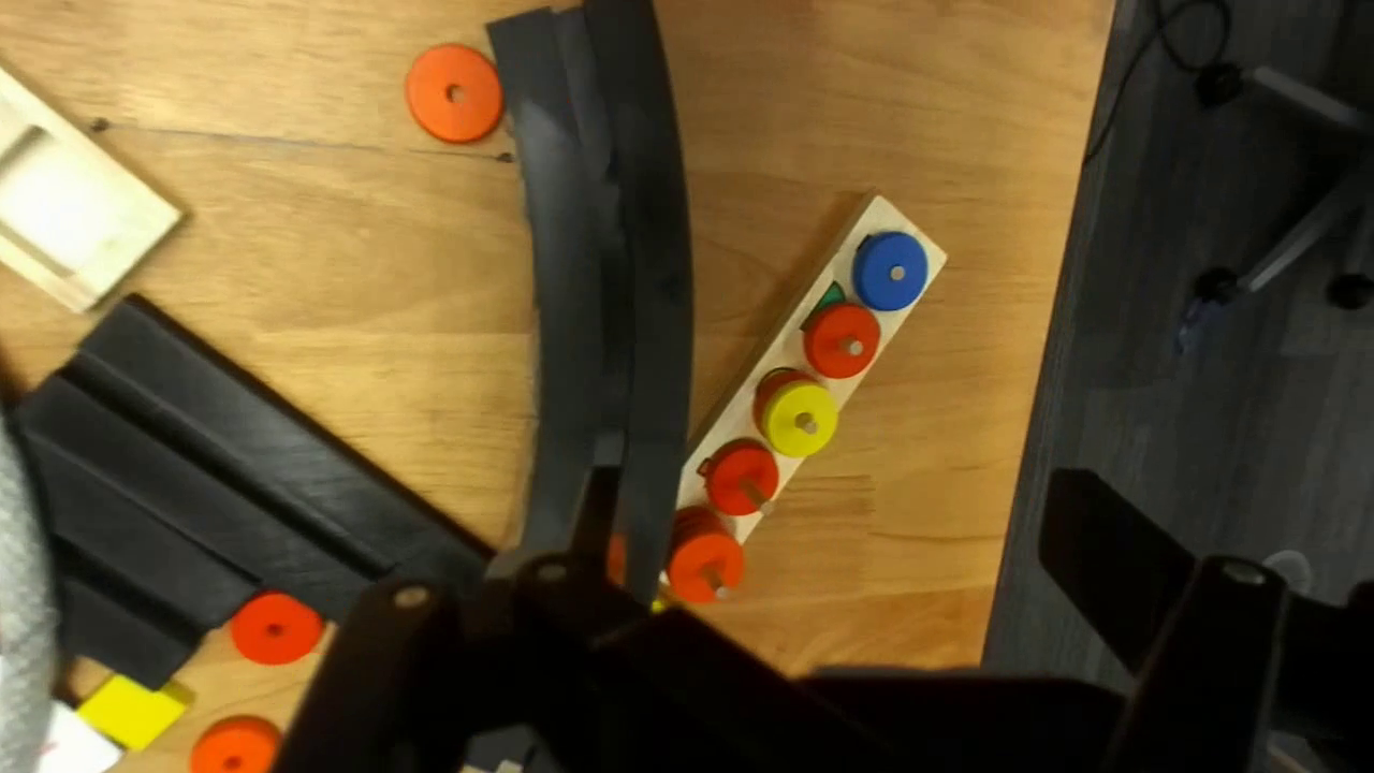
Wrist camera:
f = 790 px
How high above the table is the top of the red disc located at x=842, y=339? about 3.3cm
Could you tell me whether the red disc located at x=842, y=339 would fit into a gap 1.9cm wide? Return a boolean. false
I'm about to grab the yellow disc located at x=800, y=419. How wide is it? about 3.6cm
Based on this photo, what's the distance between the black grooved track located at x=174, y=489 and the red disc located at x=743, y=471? about 24.3cm
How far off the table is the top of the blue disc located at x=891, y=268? about 2.5cm
